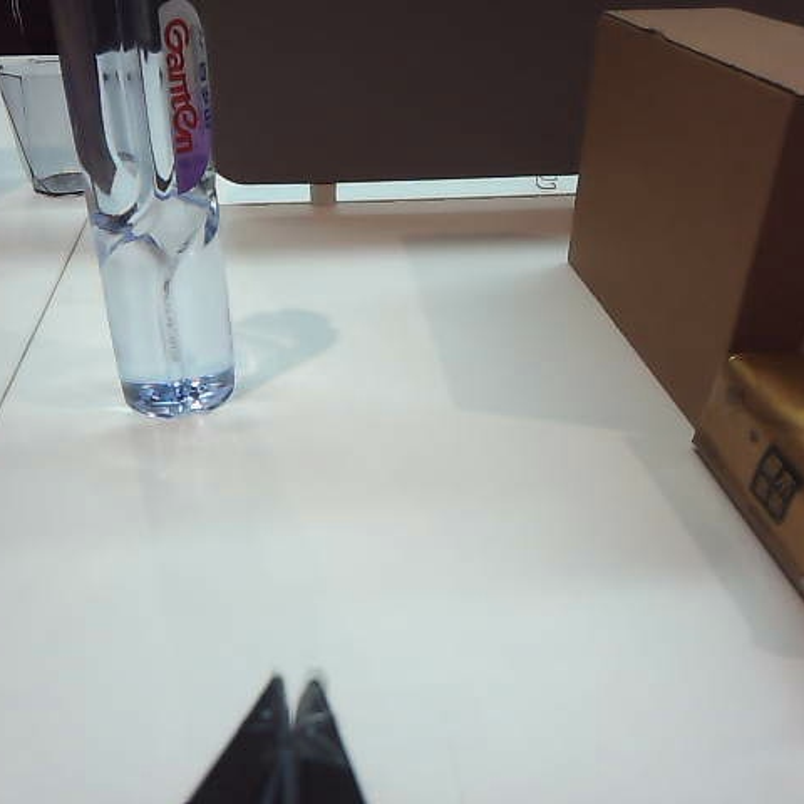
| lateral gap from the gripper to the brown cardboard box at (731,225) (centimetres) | right by 17.6 |
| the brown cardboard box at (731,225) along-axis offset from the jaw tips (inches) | 11.4 |
